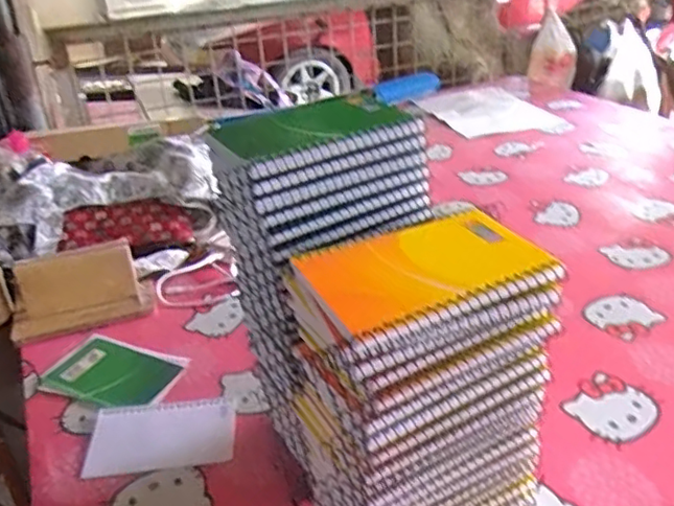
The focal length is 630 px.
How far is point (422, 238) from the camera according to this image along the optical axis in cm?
38.4

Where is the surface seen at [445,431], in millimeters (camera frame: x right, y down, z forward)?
(63, 103, 364)

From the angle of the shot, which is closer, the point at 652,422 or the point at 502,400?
the point at 502,400

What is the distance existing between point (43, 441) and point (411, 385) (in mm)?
404

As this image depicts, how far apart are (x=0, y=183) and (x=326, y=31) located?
0.81m

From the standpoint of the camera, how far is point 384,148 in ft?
1.38

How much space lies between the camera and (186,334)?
72.2 cm

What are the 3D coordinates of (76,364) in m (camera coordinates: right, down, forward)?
(-0.279, 0.119, 0.675)

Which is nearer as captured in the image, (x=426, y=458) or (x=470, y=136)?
(x=426, y=458)

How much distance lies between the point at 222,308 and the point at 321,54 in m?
0.90

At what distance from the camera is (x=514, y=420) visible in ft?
1.29

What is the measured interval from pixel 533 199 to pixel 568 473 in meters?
0.54

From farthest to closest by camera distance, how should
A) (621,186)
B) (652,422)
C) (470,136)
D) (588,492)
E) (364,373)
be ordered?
(470,136)
(621,186)
(652,422)
(588,492)
(364,373)

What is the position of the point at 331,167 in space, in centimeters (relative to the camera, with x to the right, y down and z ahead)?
(-0.3, -5.5, 40.5)

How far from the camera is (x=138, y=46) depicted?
129.8 cm

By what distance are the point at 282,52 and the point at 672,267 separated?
0.95 m

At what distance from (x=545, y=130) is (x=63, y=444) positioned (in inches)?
40.78

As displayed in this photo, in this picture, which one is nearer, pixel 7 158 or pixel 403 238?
pixel 403 238

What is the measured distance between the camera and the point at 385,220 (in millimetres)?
448

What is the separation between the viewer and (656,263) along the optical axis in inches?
31.21

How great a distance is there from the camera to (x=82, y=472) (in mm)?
546

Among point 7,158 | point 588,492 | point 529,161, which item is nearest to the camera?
point 588,492

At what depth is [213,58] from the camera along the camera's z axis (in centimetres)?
154.9
